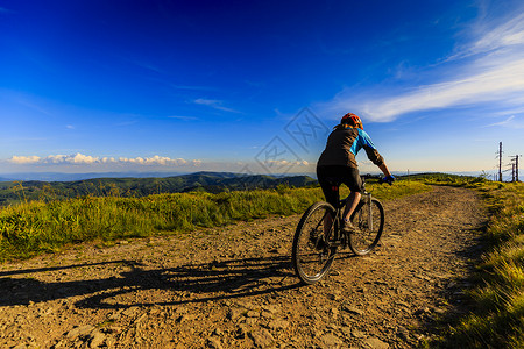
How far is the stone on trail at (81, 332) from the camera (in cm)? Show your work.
Edge pixels: (65, 335), (95, 327)
Physical size ≈ 34.7 cm
Size in the image = √((95 − 65)² + (335 − 327)²) = 31 px
Focal length ≈ 220 px
Distance = focal length × physical size / size in the image = 220 × 34.7 / 31 = 246.3 cm
